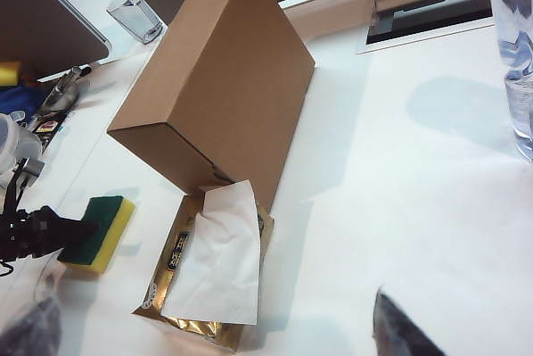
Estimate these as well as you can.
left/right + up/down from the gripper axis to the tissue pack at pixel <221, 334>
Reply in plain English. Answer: The in-plane displacement from the gripper axis to the tissue pack at pixel <221, 334> amounts to 1.0 inches left and 9.8 inches down.
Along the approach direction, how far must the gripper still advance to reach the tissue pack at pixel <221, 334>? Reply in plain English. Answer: The forward offset of the tissue pack at pixel <221, 334> from the gripper's fingertips along the gripper's axis is 6.0 inches.
